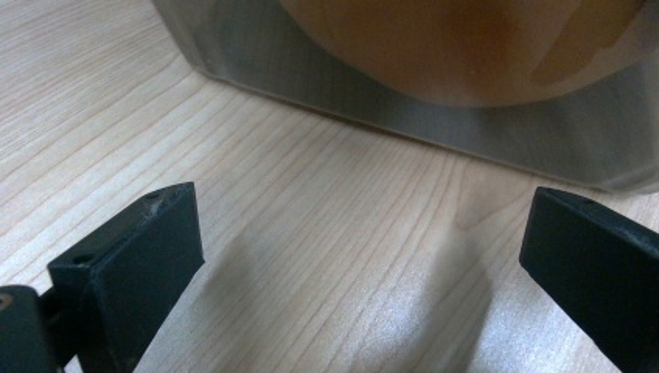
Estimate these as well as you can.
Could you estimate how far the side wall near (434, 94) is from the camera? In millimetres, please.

About 88 mm

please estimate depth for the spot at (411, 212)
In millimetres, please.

About 116 mm

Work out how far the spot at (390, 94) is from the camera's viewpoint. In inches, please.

About 3.7 in

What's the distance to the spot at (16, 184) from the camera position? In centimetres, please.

About 11.2 cm

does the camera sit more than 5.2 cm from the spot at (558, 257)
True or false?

True

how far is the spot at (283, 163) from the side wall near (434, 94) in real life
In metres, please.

About 0.057 m

